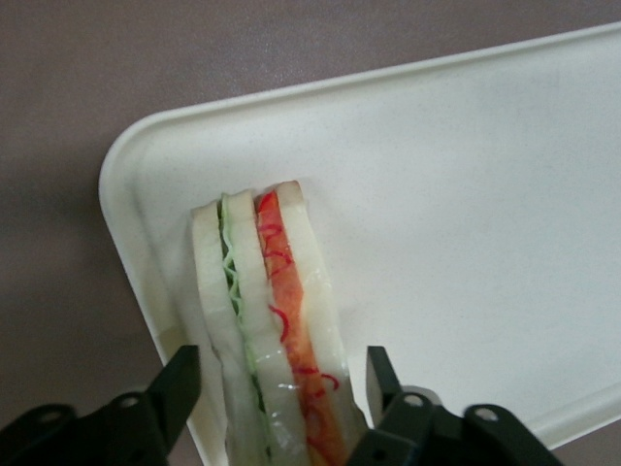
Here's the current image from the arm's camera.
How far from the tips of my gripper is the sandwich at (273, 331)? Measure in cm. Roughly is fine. 4
